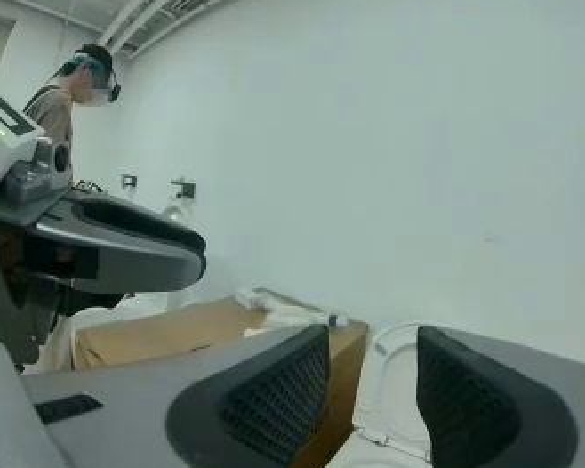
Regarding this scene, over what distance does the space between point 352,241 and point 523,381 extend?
39.95 inches

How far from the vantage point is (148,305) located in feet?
4.997

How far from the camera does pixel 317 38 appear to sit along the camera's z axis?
1146mm

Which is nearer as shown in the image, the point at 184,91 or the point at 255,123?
the point at 255,123

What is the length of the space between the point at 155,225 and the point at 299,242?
1019 mm

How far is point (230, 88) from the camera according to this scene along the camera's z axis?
158.2cm

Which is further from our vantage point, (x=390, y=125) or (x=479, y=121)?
(x=390, y=125)

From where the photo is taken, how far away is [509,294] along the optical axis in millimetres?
677

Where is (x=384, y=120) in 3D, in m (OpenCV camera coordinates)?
(0.345, -0.443, 0.937)

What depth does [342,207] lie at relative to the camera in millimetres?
1076

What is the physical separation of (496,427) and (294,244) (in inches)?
47.09

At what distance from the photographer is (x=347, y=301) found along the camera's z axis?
107.7 centimetres

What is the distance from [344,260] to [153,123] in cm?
221.4

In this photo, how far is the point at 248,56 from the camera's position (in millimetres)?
1485

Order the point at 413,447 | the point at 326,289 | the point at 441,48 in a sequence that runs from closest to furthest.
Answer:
the point at 413,447, the point at 441,48, the point at 326,289

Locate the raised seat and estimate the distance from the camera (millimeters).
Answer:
(392,411), 723 millimeters

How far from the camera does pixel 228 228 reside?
5.131 ft

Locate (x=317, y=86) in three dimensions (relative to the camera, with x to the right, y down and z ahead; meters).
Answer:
(0.090, -0.685, 1.147)
